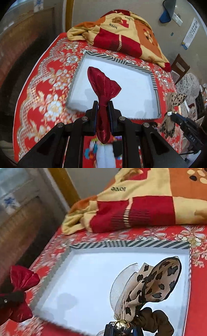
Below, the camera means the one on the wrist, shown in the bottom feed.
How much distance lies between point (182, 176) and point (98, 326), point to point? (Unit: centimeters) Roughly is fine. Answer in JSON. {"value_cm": 54}
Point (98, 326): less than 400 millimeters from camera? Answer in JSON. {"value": true}
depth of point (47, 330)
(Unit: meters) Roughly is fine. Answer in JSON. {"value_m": 0.29}
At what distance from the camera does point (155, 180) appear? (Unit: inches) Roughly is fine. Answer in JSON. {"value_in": 18}
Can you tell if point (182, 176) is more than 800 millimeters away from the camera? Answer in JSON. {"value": false}
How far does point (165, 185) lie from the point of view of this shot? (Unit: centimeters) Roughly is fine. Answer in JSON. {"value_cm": 44}
